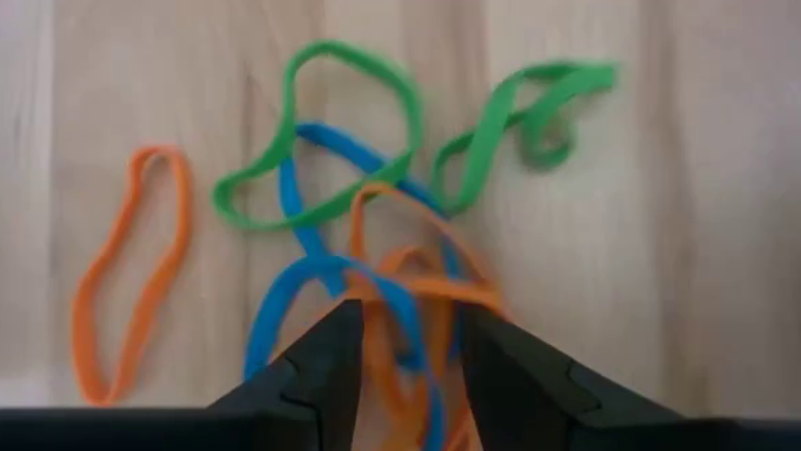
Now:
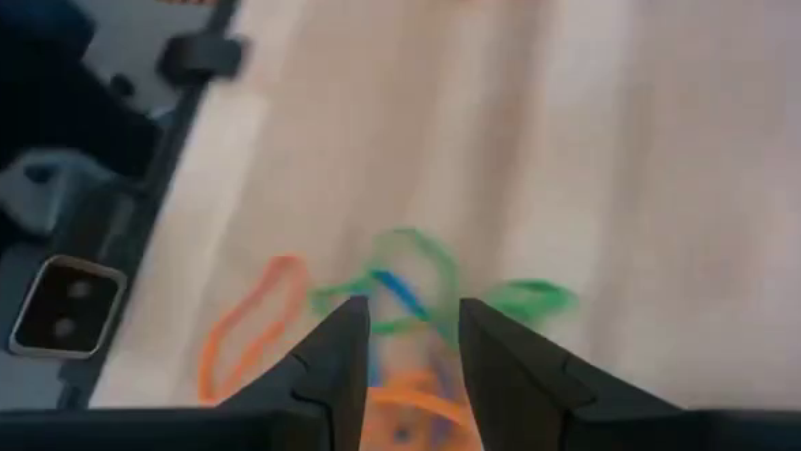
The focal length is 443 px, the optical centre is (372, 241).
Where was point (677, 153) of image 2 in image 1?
out of view
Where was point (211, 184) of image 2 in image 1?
[4, 77]
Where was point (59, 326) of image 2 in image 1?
out of view
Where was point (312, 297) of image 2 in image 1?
[214, 197]
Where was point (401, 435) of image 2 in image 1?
[406, 356]
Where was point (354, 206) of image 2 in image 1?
[236, 39]
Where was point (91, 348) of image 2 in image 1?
out of view
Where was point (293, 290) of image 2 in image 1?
[181, 196]
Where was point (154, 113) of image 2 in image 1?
out of view
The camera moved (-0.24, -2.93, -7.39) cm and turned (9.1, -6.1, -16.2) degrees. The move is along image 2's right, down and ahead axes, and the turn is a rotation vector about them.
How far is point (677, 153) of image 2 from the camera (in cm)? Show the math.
Match in image 1: out of view, so can't triangulate
Estimated depth ~ 19.2 cm
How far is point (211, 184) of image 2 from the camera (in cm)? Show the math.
Match in image 1: (4, 77)
Lens distortion: small
Without the rotation = (4, 77) rotated by (-9.1, 6.1, 16.2) degrees = (137, 84)
Shift in y = 84 - 184 = -100 px
Pixels from centre = 84 - 241 = -157 px
Depth = (focal length * move down - pixels from centre * move ahead) / shift = (443 * (-2.93) - (-157) * (-7.39)) / (-100) = (-1297.99 - 1160.23) / (-100) = -2458.22 / (-100) = 24.6 cm
